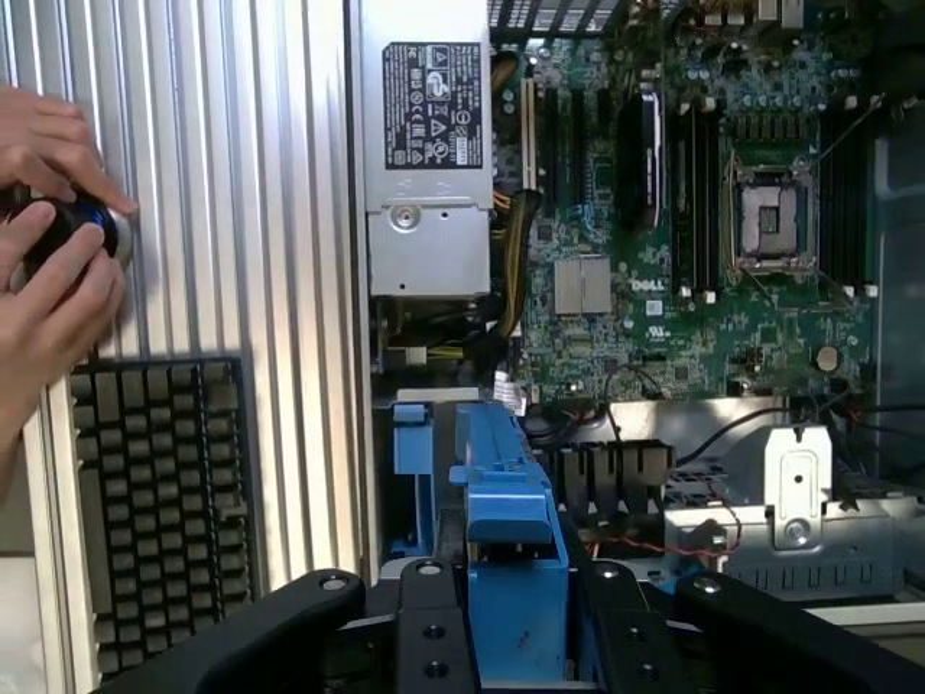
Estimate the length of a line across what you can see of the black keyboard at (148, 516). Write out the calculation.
True span ≈ 12.0 cm
Edges: (84, 522), (247, 509)
Apparent span = √((247 - 84)² + (522 - 509)²) = 164 px
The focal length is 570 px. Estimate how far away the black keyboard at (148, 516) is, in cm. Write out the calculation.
Depth = focal length · true span / apparent span = 570 · 12.0 / 164 = 41.7 cm
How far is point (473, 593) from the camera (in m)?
0.115
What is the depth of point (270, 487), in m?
0.471
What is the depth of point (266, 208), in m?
0.459
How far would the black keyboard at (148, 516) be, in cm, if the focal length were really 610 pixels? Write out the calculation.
Depth = focal length · true span / apparent span = 610 · 12.0 / 164 = 44.6 cm
